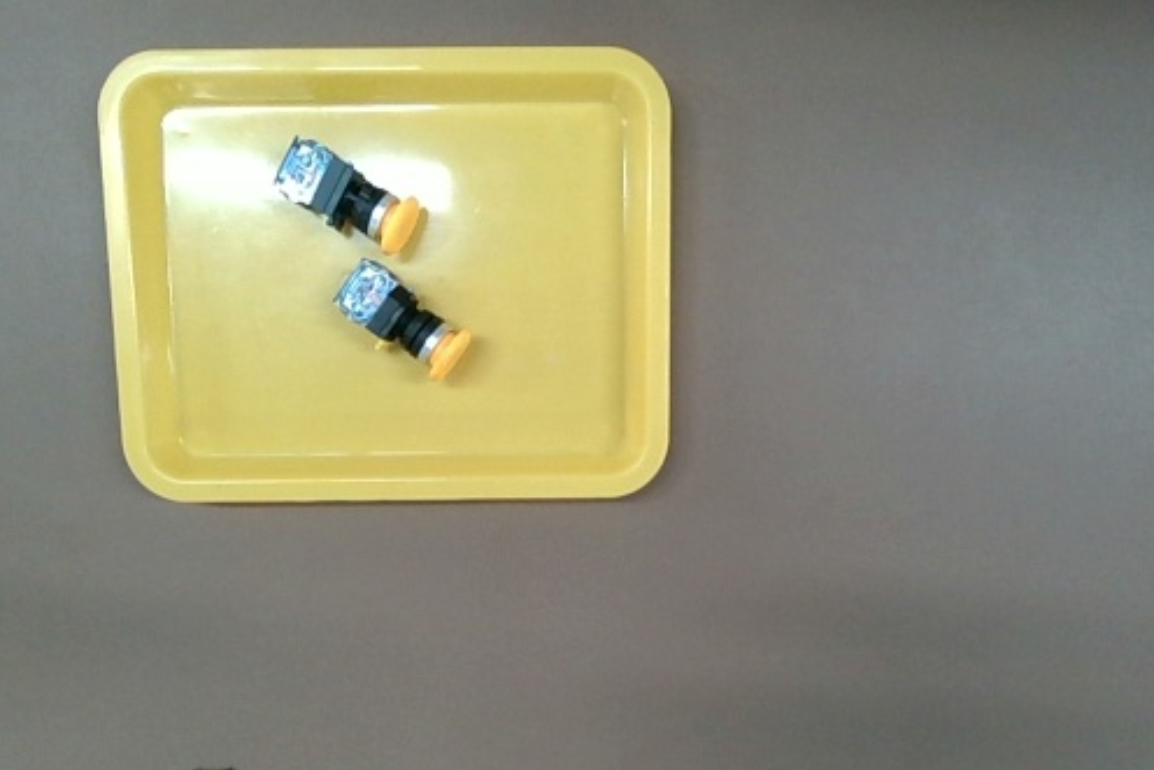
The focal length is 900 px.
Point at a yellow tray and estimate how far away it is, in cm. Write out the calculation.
Location: (531, 150)
Edge pixels: (110, 275), (668, 275)
Apparent size = 668 - 110 = 558 px
Real size ≈ 33.3 cm
Depth = focal length × real size / apparent size = 900 × 33.3 / 558 = 53.7 cm
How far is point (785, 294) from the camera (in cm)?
56.2
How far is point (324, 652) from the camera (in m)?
0.588
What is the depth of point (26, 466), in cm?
57.1
